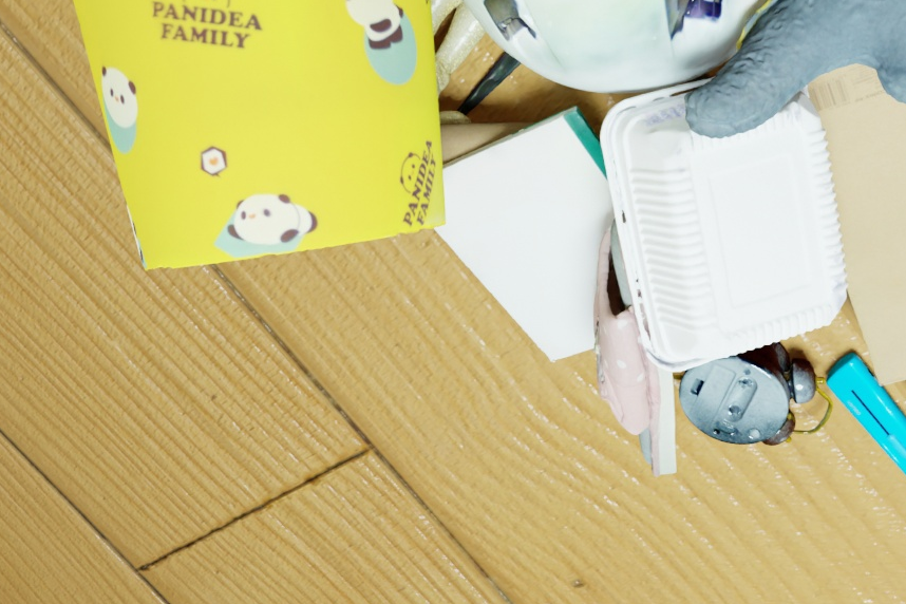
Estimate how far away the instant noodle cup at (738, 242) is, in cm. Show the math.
Endpoints: (701, 81), (746, 350)
Actual size: about 16.2 cm
Size in the image = sqrt((746 - 701)^2 + (350 - 81)^2) = 273 px
Focal length: about 970 px
Distance = focal length * actual size / size in the image = 970 * 16.2 / 273 = 57.6 cm
